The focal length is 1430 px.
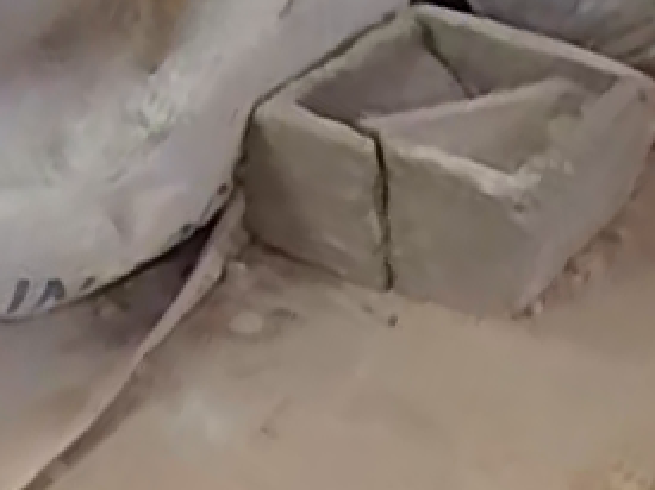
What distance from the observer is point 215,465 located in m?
0.780

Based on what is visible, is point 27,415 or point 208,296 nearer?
point 27,415

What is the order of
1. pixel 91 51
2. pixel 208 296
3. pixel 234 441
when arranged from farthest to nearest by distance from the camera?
pixel 91 51
pixel 208 296
pixel 234 441

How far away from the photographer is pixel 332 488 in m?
0.763

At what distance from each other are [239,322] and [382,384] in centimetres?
9.9

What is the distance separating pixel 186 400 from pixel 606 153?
1.050 ft

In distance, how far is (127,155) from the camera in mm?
863

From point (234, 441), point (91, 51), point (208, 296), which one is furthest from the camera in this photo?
point (91, 51)

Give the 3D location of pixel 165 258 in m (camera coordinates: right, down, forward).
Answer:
(-0.098, 0.008, 0.875)

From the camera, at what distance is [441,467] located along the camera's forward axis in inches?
30.59

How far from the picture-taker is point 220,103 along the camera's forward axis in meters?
0.890

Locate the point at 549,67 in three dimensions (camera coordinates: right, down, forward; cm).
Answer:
(14.6, -11.7, 95.0)

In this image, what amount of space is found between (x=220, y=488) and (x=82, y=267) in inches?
5.60

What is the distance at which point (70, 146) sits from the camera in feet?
2.908

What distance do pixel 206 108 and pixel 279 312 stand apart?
13.3cm

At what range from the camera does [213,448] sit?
2.581ft

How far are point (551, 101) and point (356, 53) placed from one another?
0.130 m

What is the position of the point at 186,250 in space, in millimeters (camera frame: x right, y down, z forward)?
(-85, 4, 871)

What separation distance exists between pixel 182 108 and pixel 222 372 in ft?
0.541

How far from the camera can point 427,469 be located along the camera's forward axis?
2.552 feet

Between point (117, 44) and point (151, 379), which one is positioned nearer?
point (151, 379)

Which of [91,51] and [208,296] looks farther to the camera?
[91,51]

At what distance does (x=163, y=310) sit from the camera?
34.31 inches
